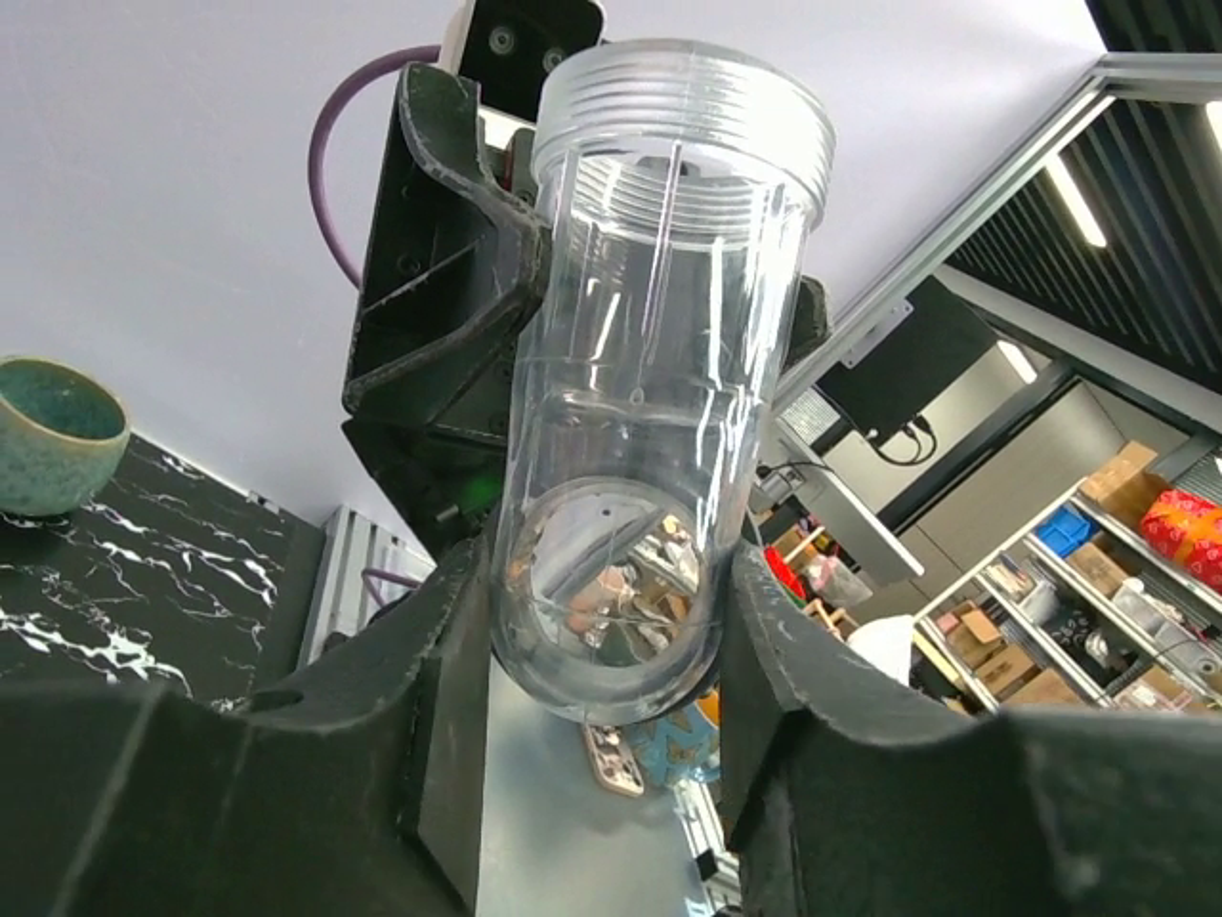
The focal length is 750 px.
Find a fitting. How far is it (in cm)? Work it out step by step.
Position in the image: (652, 421)
Edge pixels: (601, 724), (698, 42)
Span in pixels = √((698 - 601)² + (724 - 42)²) = 689 px
Actual span ≈ 11.6 cm
Distance from the camera = focal length × actual span / span in pixels = 750 × 11.6 / 689 = 12.6 cm
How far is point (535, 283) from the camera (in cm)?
12.6
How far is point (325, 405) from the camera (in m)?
0.799
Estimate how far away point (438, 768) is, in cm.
9.3
